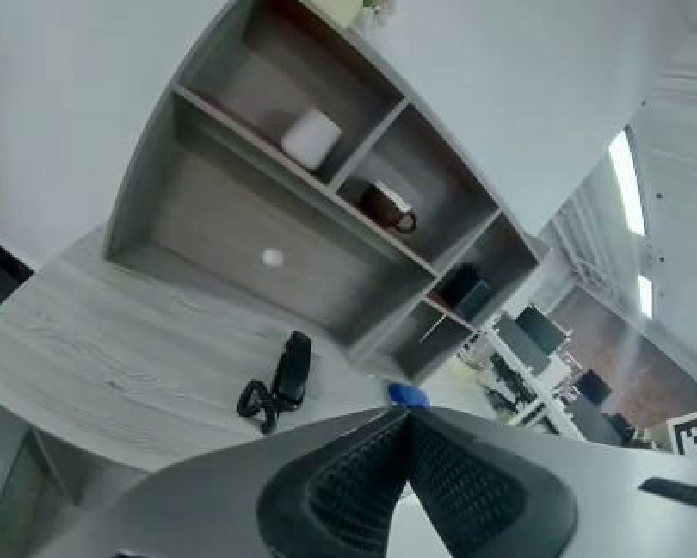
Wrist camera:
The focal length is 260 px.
- How much distance lies between point <487, 62> and point <630, 309>, point to point (cm)? Tell me briefly.
- It comes to 500.2 cm.
- Where along the depth axis is point <570, 126>, counting from the camera (cm)? Tell me briefly.
- Maybe 55.2 cm.
- Do you think point <630, 309> or point <336, 148> is closer to the camera? Tell me briefly.
- Point <336, 148> is nearer the lens.
- Which is at a greater distance from the camera, point <481, 291> or point <264, 360>? Tell me briefly.
- Probably point <481, 291>.
- Give me the range from the camera to point <171, 233>. Use cm. Tell me briefly.
- Depth: 56.8 cm.
- how far away is point <487, 62> from the camera in this shot
Use cm. Tell me briefly.
- About 46.7 cm from the camera.
- Give the 3D distance separating point <481, 291> and point <264, 360>. Use cm. Tell me briefly.
- They're about 58.6 cm apart.
